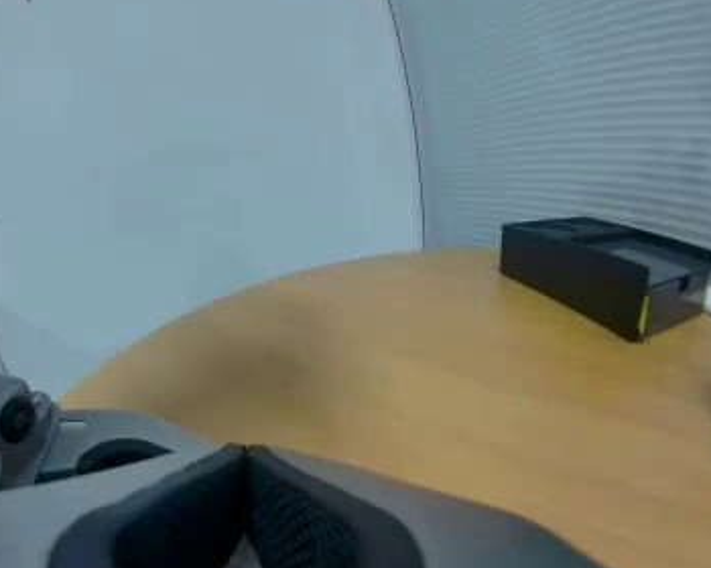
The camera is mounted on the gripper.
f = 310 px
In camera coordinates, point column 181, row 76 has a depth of 91.5 centimetres.
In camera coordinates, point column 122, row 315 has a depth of 103.2 centimetres.
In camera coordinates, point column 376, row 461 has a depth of 19.6 centimetres.
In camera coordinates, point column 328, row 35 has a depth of 110.5 centimetres.
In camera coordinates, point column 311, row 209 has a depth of 126.0 centimetres.
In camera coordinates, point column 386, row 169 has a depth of 129.9 centimetres.
